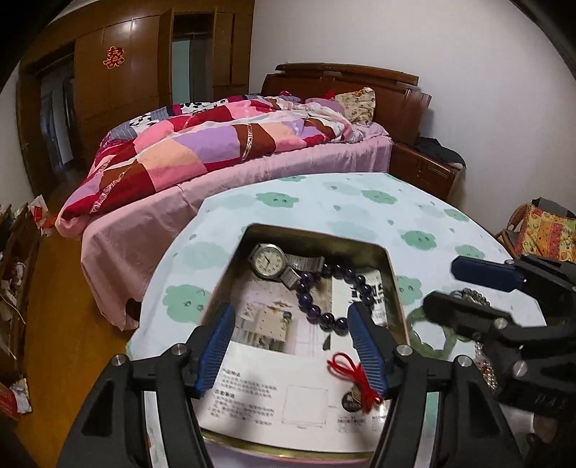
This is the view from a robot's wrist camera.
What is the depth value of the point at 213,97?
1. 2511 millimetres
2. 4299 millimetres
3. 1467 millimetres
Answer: 1
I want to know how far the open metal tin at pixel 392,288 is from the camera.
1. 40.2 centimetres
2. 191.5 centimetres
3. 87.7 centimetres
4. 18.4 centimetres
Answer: 4
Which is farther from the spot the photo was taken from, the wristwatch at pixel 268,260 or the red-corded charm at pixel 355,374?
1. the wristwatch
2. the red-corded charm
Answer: 1
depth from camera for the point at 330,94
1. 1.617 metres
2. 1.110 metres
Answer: 1
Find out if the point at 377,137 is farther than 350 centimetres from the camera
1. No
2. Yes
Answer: 1
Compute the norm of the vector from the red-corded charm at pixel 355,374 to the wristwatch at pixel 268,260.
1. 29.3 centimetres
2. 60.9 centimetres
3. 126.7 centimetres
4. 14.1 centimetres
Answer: 4
